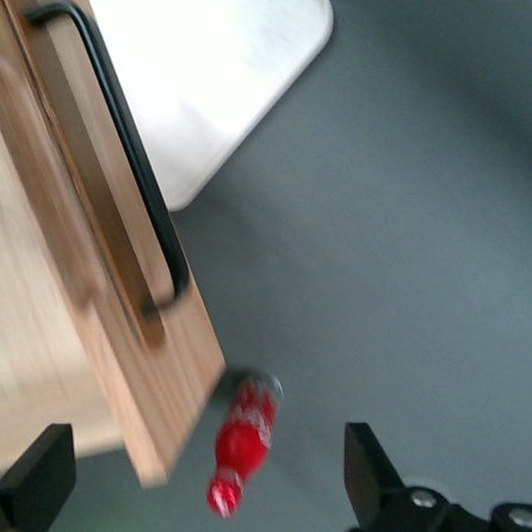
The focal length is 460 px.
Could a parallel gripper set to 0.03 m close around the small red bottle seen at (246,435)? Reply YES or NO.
NO
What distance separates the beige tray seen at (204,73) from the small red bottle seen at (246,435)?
0.364 m
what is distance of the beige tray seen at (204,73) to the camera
0.470 m
